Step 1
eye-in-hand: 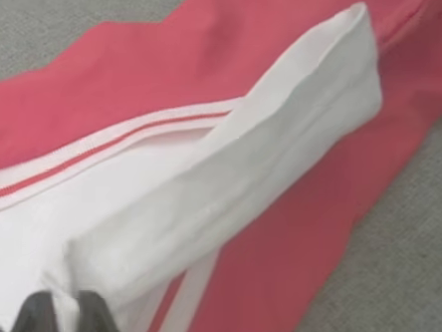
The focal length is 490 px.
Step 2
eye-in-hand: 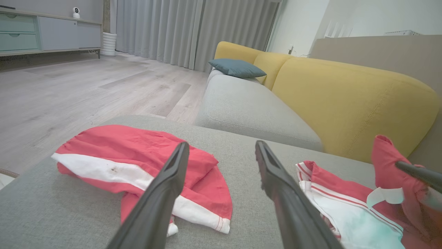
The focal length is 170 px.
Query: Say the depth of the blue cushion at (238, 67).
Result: 169 centimetres
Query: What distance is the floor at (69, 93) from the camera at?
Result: 128 centimetres
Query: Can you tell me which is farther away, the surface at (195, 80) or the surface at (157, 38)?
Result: The surface at (157, 38)
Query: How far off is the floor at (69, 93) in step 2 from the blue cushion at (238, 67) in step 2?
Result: 147 centimetres
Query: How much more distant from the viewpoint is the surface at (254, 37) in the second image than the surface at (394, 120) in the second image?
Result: 281 centimetres
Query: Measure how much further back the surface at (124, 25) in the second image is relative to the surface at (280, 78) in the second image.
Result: 175 centimetres
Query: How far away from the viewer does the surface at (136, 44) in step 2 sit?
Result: 342 centimetres
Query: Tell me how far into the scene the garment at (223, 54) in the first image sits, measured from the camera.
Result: 23 centimetres
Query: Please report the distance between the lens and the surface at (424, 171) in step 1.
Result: 24 centimetres
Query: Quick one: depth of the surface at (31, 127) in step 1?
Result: 18 centimetres
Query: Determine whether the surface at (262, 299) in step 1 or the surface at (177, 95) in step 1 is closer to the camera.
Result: The surface at (262, 299) in step 1
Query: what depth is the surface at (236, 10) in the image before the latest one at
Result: 25 centimetres
